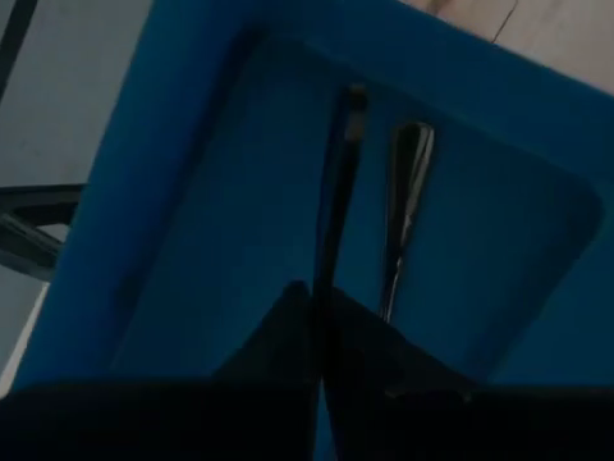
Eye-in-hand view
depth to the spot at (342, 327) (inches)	3
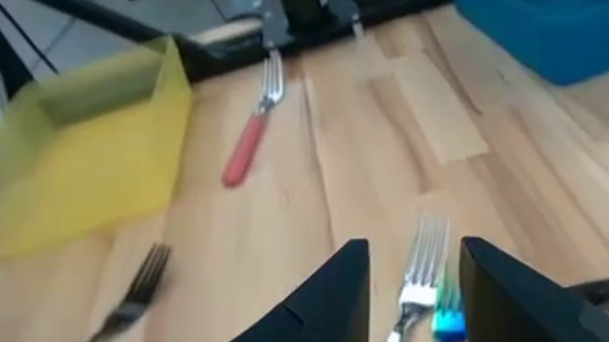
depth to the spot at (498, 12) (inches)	19
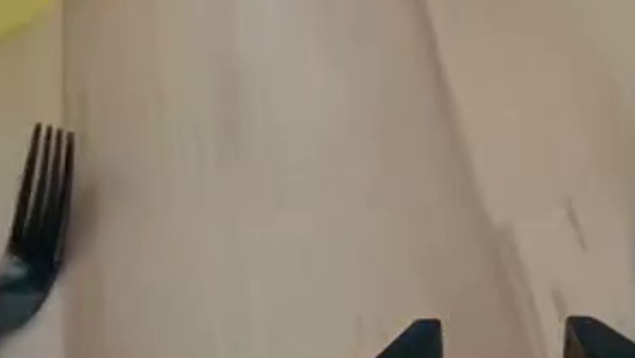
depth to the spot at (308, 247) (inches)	8
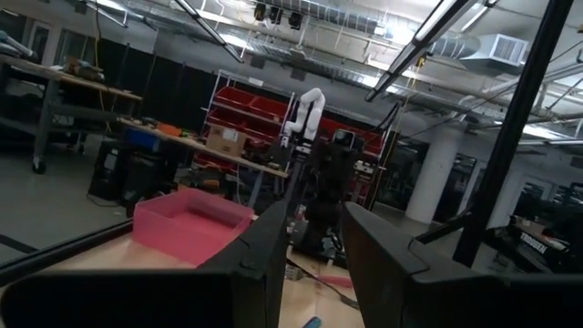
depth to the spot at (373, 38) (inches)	146
